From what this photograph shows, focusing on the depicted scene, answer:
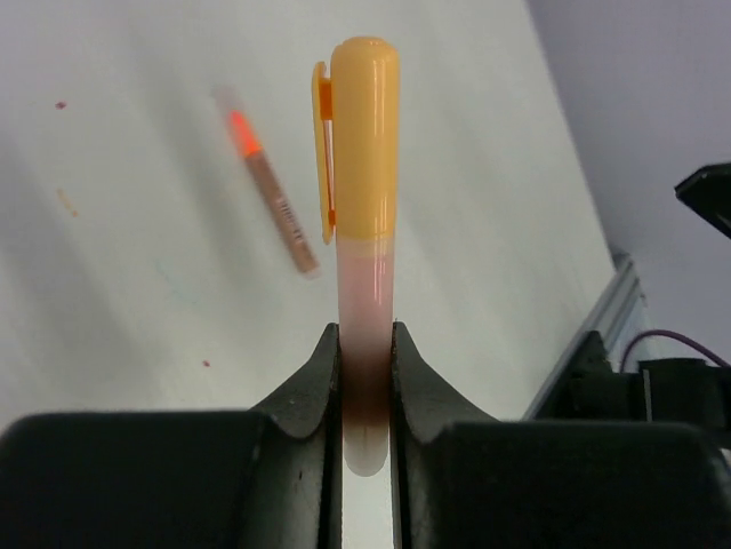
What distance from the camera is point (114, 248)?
20.8 cm

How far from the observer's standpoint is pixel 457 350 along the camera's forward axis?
370mm

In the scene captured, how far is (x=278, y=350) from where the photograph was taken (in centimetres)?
25.8

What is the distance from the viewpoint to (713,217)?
0.160 meters

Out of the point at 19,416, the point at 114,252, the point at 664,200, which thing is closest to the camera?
the point at 19,416

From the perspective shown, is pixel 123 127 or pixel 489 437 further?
pixel 123 127

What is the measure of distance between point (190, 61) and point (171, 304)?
0.445 ft

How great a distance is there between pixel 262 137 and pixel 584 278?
0.454 meters

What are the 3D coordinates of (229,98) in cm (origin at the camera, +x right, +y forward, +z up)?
(-8.3, 25.9, 10.3)

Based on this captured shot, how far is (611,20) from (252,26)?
0.516 meters

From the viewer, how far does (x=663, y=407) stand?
0.385m

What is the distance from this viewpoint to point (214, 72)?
0.838 ft

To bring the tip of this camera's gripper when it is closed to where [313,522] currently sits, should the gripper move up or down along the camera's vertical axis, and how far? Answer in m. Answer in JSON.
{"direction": "down", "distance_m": 0.019}

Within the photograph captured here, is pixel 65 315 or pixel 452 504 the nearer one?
pixel 452 504

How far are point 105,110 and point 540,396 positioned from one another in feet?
1.400

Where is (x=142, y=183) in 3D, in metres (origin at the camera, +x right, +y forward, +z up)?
(-0.114, 0.220, 0.046)

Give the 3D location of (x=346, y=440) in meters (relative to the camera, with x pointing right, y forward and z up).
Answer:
(-0.007, 0.124, -0.046)

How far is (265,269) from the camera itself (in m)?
0.260

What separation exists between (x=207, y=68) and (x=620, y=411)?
0.448 meters

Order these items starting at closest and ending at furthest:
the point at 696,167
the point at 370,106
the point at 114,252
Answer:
the point at 370,106
the point at 114,252
the point at 696,167

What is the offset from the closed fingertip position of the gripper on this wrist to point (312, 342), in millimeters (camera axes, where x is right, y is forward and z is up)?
(-35, 126, -22)

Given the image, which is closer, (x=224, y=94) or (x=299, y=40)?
(x=224, y=94)

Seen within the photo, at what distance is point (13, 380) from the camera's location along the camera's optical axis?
0.177m

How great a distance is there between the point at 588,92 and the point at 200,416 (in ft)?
2.370

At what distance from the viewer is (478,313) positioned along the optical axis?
39.6 cm

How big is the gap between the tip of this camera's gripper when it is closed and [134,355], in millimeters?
125

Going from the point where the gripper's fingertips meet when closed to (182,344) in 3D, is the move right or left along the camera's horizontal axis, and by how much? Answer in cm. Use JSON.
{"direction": "left", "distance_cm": 9.3}
